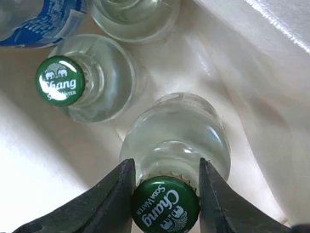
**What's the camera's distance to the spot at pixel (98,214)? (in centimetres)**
Its depth is about 8.5 cm.

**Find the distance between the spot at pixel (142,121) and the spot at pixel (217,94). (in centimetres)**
16.8 cm

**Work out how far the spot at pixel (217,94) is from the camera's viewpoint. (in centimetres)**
The camera is 33.9 cm from the spot at pixel (217,94).

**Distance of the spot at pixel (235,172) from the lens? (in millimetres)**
Maybe 349 mm.

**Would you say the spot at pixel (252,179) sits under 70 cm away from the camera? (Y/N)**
Y

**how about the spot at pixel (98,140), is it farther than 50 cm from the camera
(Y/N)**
N

